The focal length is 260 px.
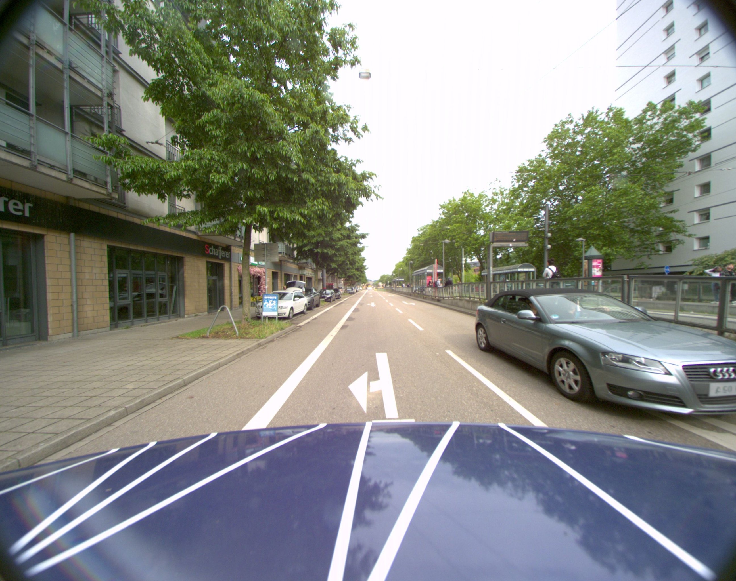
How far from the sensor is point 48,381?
4636mm

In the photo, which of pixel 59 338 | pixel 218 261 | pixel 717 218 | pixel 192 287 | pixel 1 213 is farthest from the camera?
pixel 717 218

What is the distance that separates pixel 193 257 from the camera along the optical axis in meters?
13.1

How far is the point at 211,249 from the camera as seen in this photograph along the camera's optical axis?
46.9 feet

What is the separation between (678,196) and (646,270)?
8427 mm

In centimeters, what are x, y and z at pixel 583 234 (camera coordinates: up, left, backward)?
(674, -2441, -2949)

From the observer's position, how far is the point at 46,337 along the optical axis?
7175 millimetres

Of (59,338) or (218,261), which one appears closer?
(59,338)

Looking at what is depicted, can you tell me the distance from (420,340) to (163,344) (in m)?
7.62

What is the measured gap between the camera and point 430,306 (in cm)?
1892

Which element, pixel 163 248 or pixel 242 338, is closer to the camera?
pixel 242 338

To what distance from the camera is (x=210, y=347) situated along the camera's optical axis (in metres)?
7.14

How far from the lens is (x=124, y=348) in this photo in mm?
6979

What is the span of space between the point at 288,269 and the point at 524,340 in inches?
1044

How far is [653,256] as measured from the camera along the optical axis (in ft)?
103

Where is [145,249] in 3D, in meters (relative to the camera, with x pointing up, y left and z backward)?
(1.75, 8.84, -10.20)

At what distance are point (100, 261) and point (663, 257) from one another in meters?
48.8

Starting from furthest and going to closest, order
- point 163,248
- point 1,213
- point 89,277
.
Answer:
point 163,248 → point 89,277 → point 1,213

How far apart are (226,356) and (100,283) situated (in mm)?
6199

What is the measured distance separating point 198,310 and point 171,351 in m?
7.58

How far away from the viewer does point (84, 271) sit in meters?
8.11

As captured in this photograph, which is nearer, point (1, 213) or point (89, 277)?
point (1, 213)

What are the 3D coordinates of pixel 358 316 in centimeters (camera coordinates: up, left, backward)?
(-133, 63, -1504)
